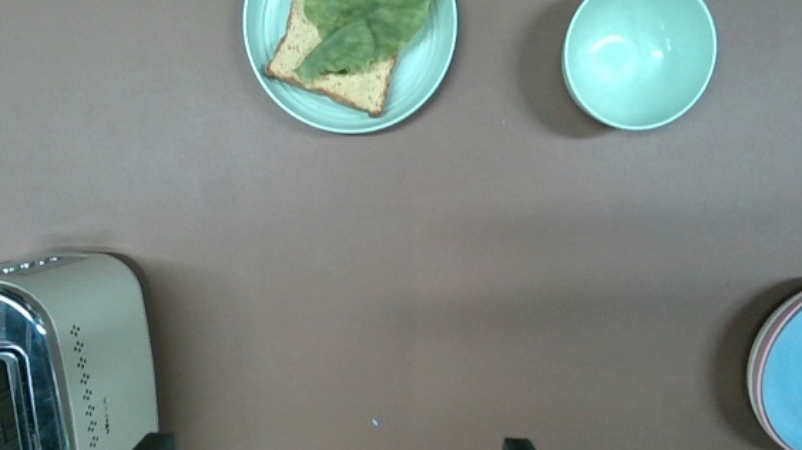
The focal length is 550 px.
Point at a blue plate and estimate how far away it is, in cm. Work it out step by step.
Position in the image: (425, 60)
Edge pixels: (244, 22), (456, 22)
Size in pixels = 456 − 244 = 212 px
Actual size ≈ 19.8 cm
Distance = focal length × actual size ÷ size in pixels = 550 × 19.8 ÷ 212 = 51.4 cm
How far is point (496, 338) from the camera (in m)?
0.573
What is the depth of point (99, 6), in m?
0.527
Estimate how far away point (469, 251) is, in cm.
56.1
